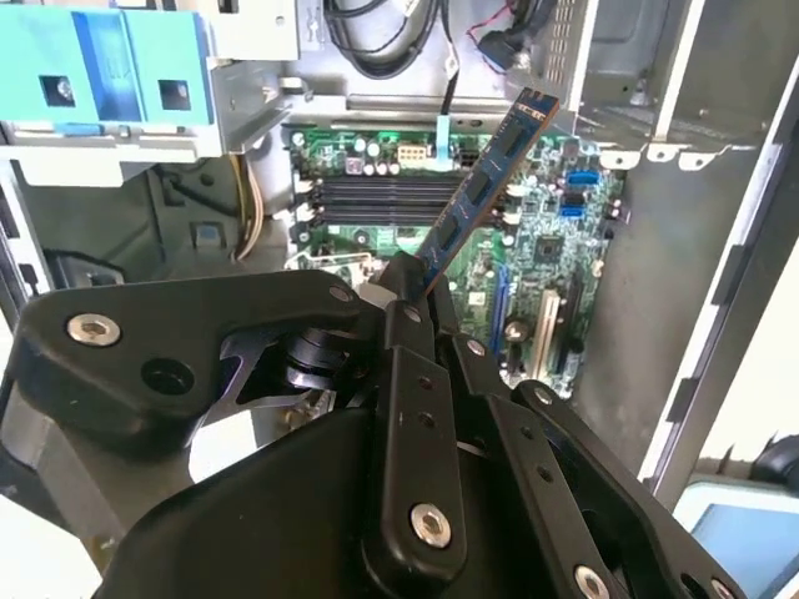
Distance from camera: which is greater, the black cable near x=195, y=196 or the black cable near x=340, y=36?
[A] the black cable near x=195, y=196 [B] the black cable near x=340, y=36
A
